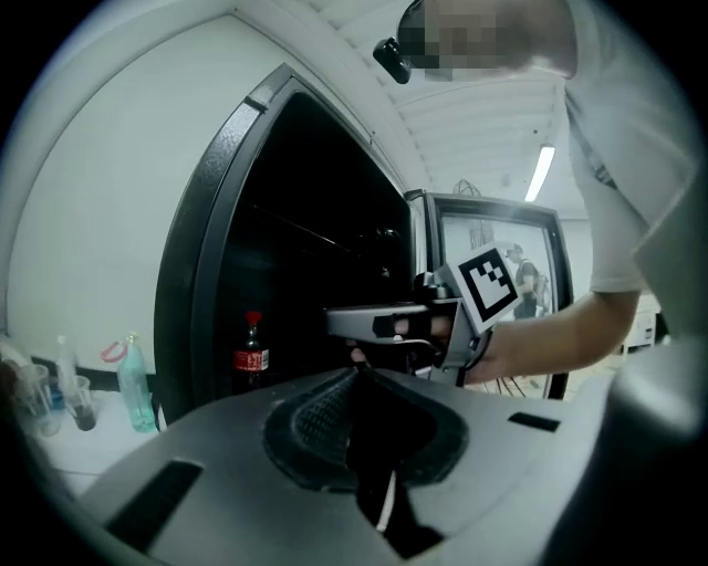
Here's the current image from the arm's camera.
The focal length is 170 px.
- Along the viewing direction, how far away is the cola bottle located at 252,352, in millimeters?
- I'd estimate 220mm.
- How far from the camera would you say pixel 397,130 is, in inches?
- 59.6in or so.
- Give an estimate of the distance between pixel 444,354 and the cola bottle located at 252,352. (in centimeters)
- I get 25.5cm.
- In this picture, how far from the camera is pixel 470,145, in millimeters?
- Looks like 1565mm.
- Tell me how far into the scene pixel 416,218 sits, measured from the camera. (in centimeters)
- The camera is 35.6cm from pixel 416,218.
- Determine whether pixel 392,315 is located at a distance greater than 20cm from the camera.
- no
